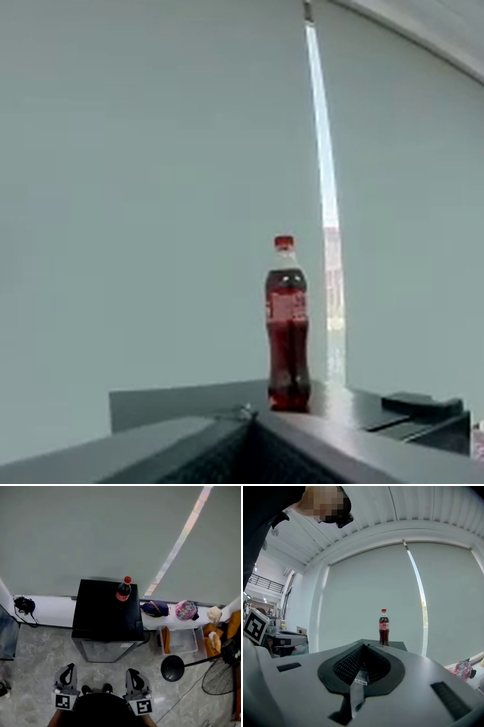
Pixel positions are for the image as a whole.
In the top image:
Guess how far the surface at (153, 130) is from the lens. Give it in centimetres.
About 90.2 cm.
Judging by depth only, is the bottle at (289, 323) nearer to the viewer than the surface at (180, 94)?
yes
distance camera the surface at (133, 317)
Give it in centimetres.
Depth: 79.0 cm.
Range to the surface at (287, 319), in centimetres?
44.9 cm.
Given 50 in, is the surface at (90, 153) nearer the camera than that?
yes
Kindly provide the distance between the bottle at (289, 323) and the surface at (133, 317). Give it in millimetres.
About 477 mm apart.
